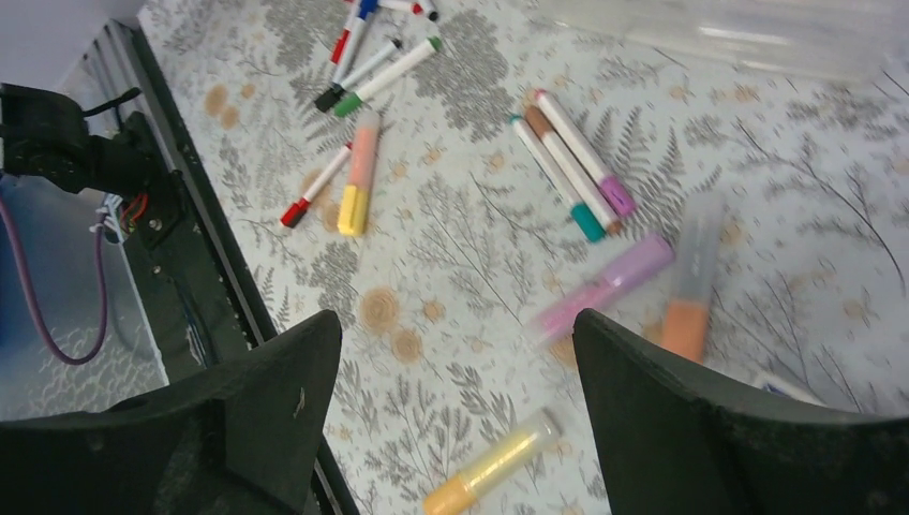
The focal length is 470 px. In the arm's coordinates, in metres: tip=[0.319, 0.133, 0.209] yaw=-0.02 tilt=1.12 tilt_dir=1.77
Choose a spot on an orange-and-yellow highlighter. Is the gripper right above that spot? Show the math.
Orange-and-yellow highlighter: pixel (355, 204)
Spot straight below the gripper: (581, 339)
Offset right in the picture ≈ -0.191 m
Offset up in the picture ≈ 0.124 m
Picture right, in the arm's axes = (cos(yaw), sin(yaw)) = (cos(-0.02), sin(-0.02)) = (1.000, -0.020)
Picture up, in the arm's axes = (-sin(yaw), cos(yaw)) = (0.020, 1.000)
Move = offset right × picture right + offset up × picture up = -0.191 × (1.000, -0.020) + 0.124 × (0.020, 1.000) = (-0.189, 0.128) m
Goal = tip + move = (0.319, 0.133) + (-0.189, 0.128) = (0.130, 0.261) m
Length of the move = √((-0.189)² + 0.128²) = 0.228 m
Lined up (within 0.02 m)? 0.228 ≥ 0.02, so no
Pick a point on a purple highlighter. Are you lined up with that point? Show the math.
Purple highlighter: pixel (632, 268)
Spot straight below the gripper: (581, 339)
Offset right in the picture ≈ 0.040 m
Offset up in the picture ≈ 0.045 m
Picture right, in the arm's axes = (cos(yaw), sin(yaw)) = (cos(-0.02), sin(-0.02)) = (1.000, -0.020)
Picture up, in the arm's axes = (-sin(yaw), cos(yaw)) = (0.020, 1.000)
Move = offset right × picture right + offset up × picture up = 0.040 × (1.000, -0.020) + 0.045 × (0.020, 1.000) = (0.041, 0.044) m
Goal = tip + move = (0.319, 0.133) + (0.041, 0.044) = (0.360, 0.177) m
Length of the move = √(0.041² + 0.044²) = 0.060 m
Lined up (within 0.02 m)? 0.060 ≥ 0.02, so no
